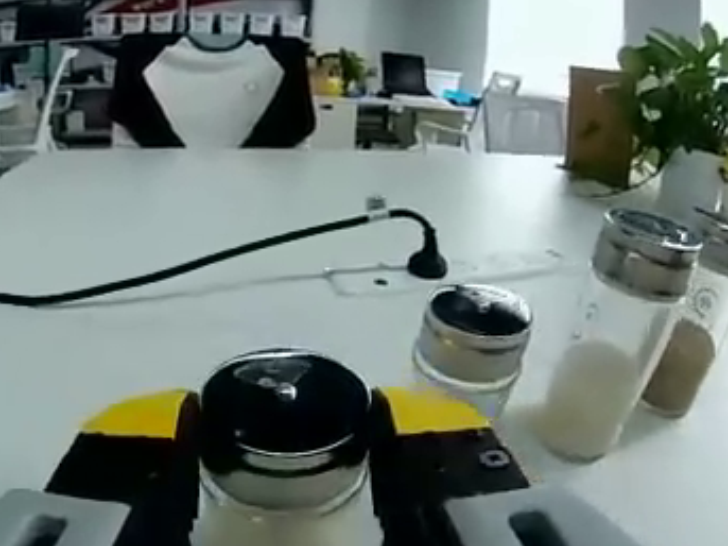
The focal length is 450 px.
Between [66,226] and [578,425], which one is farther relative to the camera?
[66,226]

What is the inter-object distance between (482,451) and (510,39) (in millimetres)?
4091

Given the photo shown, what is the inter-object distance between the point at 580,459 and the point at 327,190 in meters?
0.52

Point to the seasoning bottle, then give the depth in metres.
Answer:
(283,487), 0.095 metres

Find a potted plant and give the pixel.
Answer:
(695, 115)

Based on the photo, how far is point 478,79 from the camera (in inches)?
154.45

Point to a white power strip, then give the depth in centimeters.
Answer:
(487, 268), 42.9 centimeters

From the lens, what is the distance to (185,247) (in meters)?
0.40

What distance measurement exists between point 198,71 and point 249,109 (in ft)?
0.49

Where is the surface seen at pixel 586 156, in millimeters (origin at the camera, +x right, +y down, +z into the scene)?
(512, -236, 896)

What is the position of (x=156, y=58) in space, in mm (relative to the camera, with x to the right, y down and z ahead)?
(-457, -472, 831)

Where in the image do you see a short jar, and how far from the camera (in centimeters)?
[472, 343], 15.7 centimeters

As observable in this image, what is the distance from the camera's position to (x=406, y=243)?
469 mm

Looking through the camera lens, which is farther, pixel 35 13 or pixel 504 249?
pixel 35 13

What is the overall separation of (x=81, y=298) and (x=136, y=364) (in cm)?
8.5

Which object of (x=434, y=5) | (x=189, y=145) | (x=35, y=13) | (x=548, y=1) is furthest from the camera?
(x=434, y=5)

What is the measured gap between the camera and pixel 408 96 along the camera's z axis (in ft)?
9.76

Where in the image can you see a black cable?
(130, 283)

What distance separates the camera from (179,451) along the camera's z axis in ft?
0.27

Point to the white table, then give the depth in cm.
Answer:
(20,370), 20.4 cm

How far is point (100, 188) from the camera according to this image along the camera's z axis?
534 mm

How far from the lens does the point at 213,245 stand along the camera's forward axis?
411 millimetres

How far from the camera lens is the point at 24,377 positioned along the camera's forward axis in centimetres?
20.1
